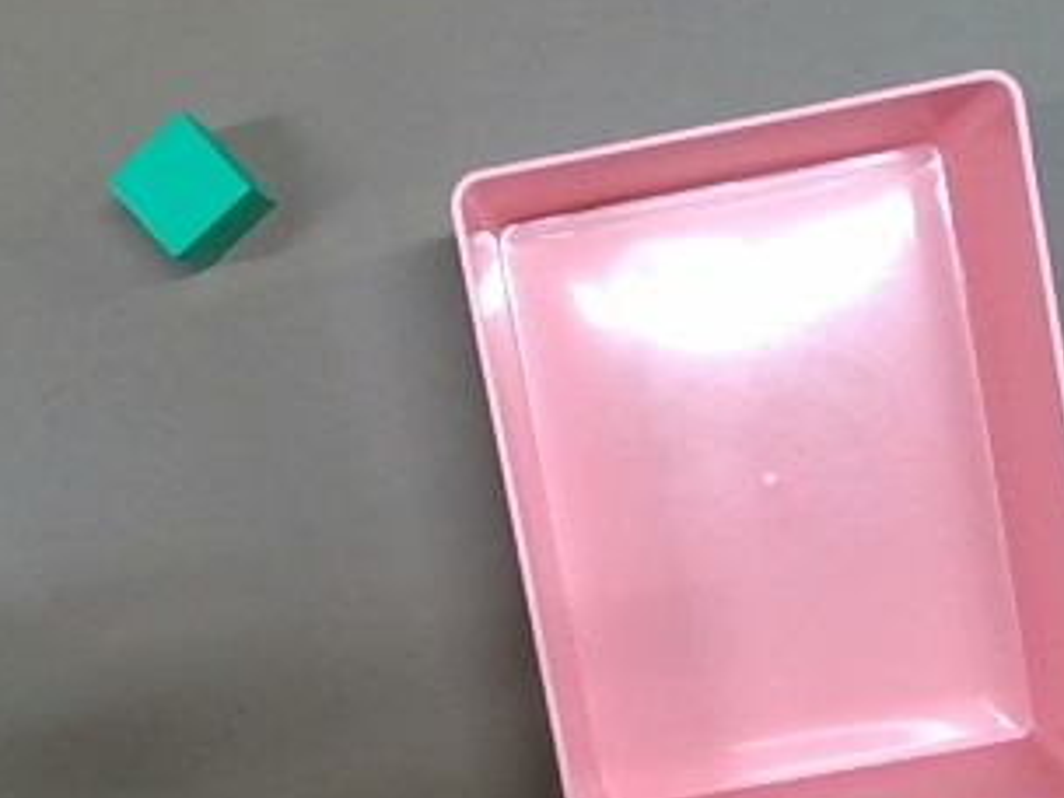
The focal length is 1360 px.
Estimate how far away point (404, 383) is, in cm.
67.4
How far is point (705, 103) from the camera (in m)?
0.65
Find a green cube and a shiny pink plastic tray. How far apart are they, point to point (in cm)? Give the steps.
Green cube: at (183, 187), depth ~ 61.9 cm
Shiny pink plastic tray: at (775, 376), depth ~ 66.4 cm
Offset across the image ~ 29.0 cm
Depth offset = 66.4 - 61.9 = 4.5 cm
Distance = sqrt(offset across the image**2 + depth offset**2) = sqrt(29.0**2 + 4.5**2) = 29.3 cm
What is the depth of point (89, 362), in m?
0.68
